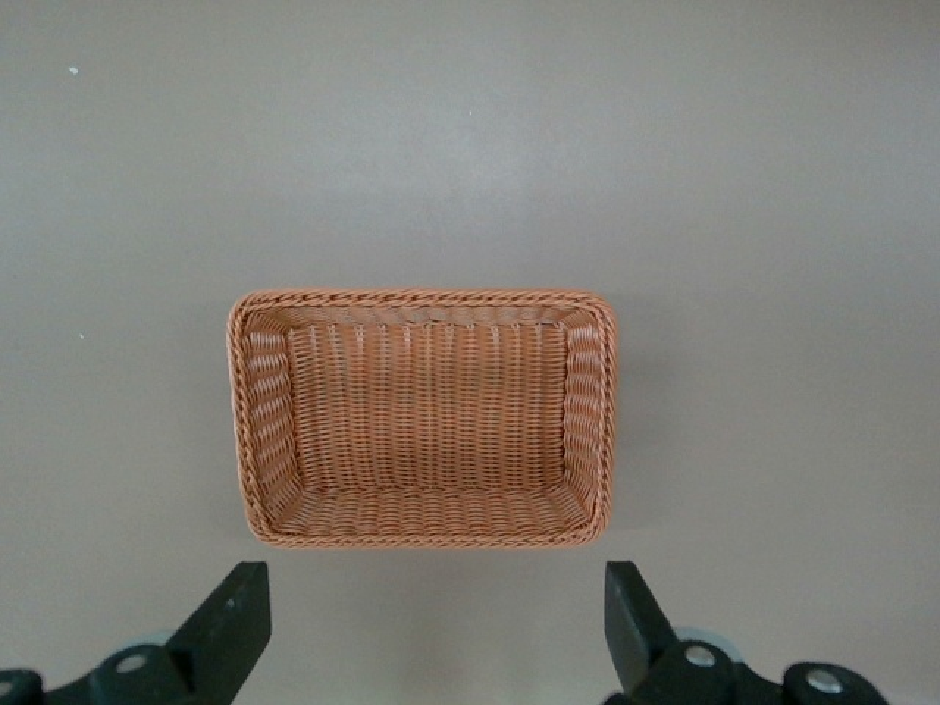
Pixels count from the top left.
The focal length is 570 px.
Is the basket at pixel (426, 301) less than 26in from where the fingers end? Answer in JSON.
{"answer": true}
